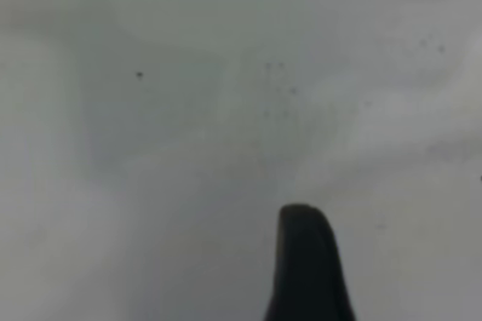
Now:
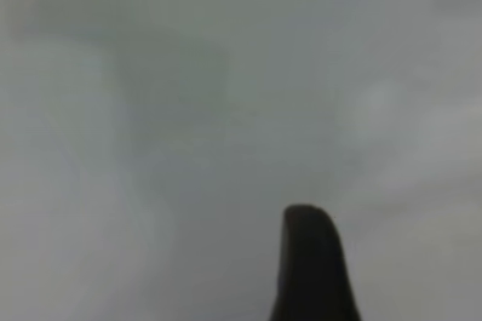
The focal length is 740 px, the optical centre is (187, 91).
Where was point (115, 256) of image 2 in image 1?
[64, 231]
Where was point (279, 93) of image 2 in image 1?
[216, 48]
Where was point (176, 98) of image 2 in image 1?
[108, 62]
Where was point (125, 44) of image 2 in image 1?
[47, 8]
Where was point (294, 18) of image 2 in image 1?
out of view
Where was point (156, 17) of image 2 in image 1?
out of view
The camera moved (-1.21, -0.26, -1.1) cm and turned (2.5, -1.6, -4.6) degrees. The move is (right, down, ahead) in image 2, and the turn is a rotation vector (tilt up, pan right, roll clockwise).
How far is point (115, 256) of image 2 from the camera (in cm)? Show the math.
In image 1: (64, 231)
Lens distortion: small
With the camera's turn undone = (64, 231) rotated by (-2.5, 1.6, 4.6) degrees = (72, 254)
Shift in x = 72 - 115 = -43 px
Pixels from centre = 72 - 187 = -115 px
Depth = (focal length * move right - pixels from centre * move ahead) / shift = (740 * (-1.21) - (-115) * (-1.1)) / (-43) = (-895.4 - 126.5) / (-43) = -1021.9 / (-43) = 23.8 cm
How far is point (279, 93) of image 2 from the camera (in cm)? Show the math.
In image 1: (216, 48)
Lens distortion: small
With the camera's turn undone = (216, 48) rotated by (-2.5, 1.6, 4.6) degrees = (239, 84)
Shift in x = 239 - 279 = -40 px
Pixels from centre = 239 - 187 = 52 px
Depth = (focal length * move right - pixels from centre * move ahead) / shift = (740 * (-1.21) - 52 * (-1.1)) / (-40) = (-895.4 - (-57.2)) / (-40) = -838.2 / (-40) = 21.0 cm
